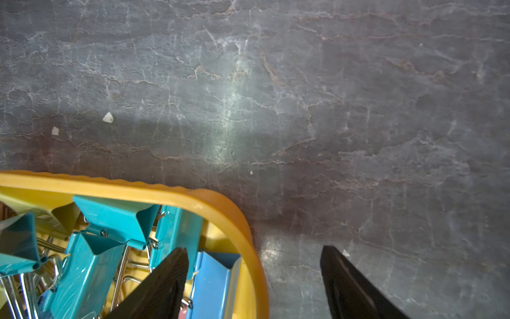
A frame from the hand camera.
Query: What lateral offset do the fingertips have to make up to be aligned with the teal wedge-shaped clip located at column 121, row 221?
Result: Left 8.9 centimetres.
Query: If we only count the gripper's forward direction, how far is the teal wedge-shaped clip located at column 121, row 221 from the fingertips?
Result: 2.7 centimetres.
